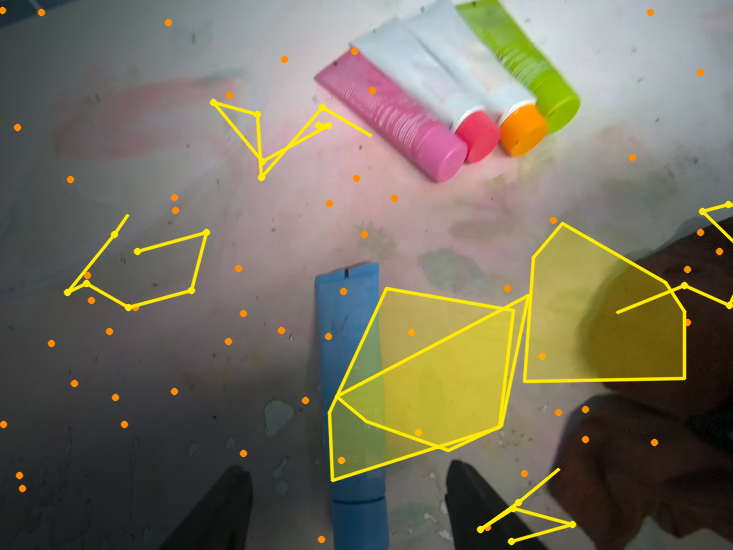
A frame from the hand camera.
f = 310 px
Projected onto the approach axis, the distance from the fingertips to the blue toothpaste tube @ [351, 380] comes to 6.8 cm.
